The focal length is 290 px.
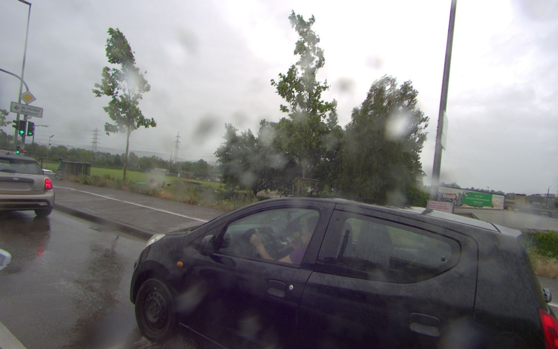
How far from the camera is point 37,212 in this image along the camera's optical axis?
252 inches

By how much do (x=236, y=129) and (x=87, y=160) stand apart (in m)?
25.1

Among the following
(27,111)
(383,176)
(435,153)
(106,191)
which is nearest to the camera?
(435,153)

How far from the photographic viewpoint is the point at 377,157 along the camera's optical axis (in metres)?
33.6

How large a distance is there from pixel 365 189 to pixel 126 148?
79.1 ft

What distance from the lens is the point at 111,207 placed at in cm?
902

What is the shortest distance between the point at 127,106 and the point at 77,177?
18.2 ft

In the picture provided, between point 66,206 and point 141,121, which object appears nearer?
point 66,206

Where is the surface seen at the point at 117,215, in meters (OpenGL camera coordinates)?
(-4.44, -0.87, -7.84)

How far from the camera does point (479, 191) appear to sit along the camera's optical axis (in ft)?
155

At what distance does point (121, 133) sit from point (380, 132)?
30064 millimetres

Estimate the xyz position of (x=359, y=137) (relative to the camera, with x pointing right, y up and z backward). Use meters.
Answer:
(9.00, 4.96, -32.80)

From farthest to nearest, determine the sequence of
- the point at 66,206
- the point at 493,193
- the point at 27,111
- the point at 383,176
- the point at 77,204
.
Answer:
the point at 493,193 → the point at 383,176 → the point at 27,111 → the point at 77,204 → the point at 66,206

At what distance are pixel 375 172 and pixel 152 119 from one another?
2371cm

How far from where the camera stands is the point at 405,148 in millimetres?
34429

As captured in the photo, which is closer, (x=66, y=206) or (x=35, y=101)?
(x=66, y=206)

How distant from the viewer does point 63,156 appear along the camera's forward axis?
1888 centimetres

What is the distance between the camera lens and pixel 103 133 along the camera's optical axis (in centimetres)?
2004

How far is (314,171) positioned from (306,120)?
2929cm

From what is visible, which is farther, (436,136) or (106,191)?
(106,191)

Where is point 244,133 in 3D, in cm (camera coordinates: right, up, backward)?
(-567, 741, -4546)

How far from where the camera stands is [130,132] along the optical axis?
16315 mm

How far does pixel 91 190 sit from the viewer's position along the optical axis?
12693 mm
